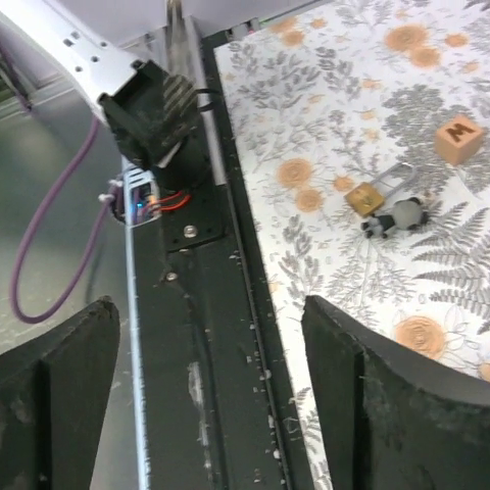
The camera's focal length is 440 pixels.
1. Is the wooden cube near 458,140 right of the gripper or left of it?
right
